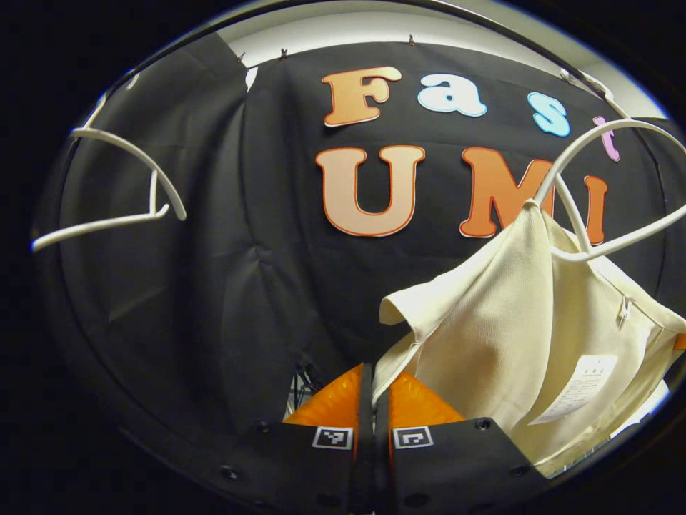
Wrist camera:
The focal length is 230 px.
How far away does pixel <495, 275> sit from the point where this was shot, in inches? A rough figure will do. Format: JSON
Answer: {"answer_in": 6}
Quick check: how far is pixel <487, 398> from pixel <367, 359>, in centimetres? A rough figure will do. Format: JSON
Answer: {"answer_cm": 78}
